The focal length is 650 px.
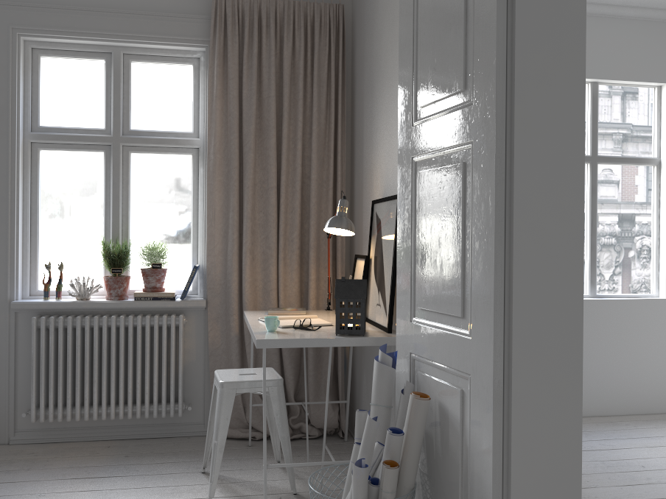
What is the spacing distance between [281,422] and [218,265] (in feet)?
3.89

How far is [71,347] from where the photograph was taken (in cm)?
372

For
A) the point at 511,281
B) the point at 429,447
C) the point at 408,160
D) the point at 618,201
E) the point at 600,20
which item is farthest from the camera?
the point at 618,201

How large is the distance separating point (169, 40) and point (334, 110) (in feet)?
3.52

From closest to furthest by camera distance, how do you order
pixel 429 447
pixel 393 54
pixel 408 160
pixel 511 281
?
pixel 511 281
pixel 429 447
pixel 408 160
pixel 393 54

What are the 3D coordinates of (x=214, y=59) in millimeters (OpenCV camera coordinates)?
(-706, -1131, 3871)

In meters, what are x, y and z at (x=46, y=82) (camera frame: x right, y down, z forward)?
(-1.71, -1.00, 3.91)

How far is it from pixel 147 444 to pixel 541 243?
2.75 meters

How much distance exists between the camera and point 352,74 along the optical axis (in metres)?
4.10

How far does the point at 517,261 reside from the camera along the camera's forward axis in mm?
1891

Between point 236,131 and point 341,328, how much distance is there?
1552 millimetres

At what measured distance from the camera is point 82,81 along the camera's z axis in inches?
155

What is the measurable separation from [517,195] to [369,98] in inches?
75.3

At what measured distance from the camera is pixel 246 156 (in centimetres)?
386

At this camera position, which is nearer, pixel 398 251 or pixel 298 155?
pixel 398 251

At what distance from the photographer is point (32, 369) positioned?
3.68m

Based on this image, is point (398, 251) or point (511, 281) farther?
point (398, 251)

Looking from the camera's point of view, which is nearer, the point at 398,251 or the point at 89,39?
the point at 398,251

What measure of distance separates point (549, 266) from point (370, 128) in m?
1.91

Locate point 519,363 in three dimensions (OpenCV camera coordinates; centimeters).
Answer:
(54, 33, 190)

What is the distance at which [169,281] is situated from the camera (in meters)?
4.05

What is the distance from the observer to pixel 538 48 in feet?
6.22

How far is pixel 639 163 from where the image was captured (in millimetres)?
4574
